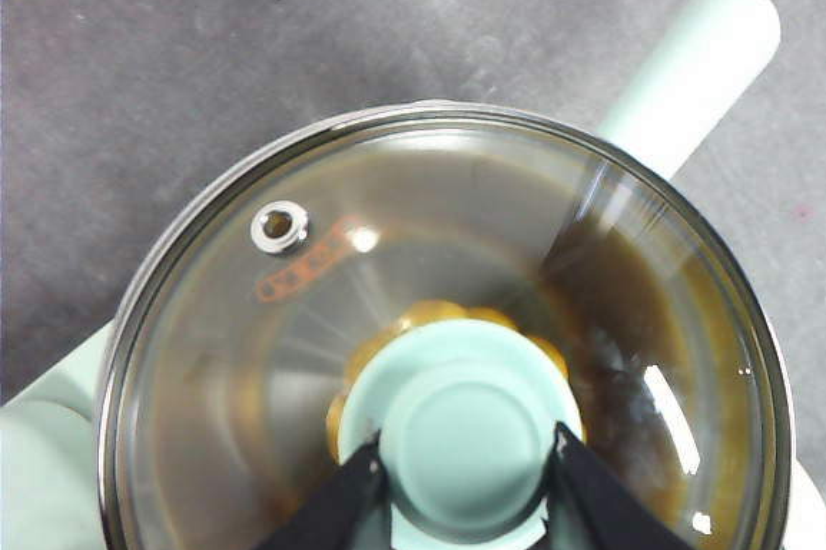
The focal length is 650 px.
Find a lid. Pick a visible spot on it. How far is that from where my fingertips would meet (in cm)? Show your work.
Where the fingertips would meet: pixel (474, 449), depth: about 12.3 cm
Lid: pixel (380, 227), depth: about 15.3 cm
Ahead = object depth - fingertip depth = 15.3 - 12.3 = 3.0 cm
Right of the fingertips: about -2.2 cm
Down from the fingertips: about -4.5 cm
Total distance = sqrt(ahead^2 + right^2 + down^2) = sqrt(3.0^2 + (-2.2)^2 + (-4.5)^2) = 5.8 cm
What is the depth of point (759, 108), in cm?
32.6
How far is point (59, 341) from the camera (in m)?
0.280
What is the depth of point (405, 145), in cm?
15.4
